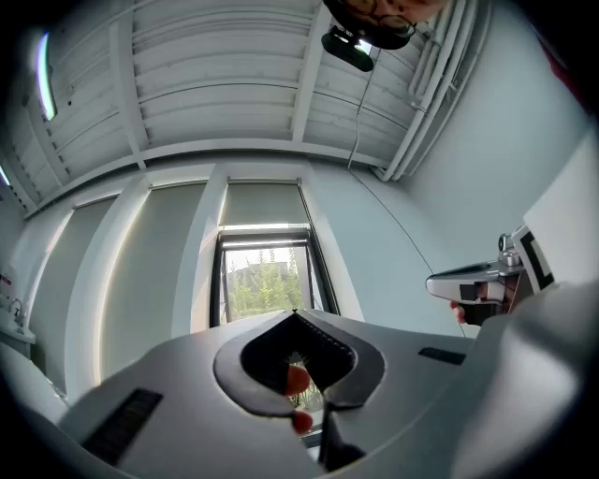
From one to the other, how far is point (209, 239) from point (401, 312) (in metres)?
1.181

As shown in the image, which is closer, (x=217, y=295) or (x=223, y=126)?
(x=217, y=295)

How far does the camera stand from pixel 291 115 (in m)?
1.173

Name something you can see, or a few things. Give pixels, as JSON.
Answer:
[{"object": "grey window screen", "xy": [266, 204]}]

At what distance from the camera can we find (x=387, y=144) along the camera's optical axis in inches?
60.08

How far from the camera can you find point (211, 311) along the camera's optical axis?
2.242 ft

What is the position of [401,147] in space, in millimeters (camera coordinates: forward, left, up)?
(1262, -1211, 1080)

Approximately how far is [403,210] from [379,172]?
670 millimetres

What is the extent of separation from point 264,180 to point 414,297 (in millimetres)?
1598

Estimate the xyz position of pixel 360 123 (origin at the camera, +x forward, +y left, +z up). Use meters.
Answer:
(1.307, -0.732, 1.357)

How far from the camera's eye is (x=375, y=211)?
112.0cm

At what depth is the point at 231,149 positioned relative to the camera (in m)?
1.296

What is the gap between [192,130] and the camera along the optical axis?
1029 mm

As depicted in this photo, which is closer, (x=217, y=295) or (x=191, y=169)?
(x=217, y=295)

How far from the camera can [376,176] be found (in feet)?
5.457

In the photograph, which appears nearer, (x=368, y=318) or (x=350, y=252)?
(x=368, y=318)

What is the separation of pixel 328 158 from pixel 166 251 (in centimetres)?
189.2

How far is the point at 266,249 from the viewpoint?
3.794ft
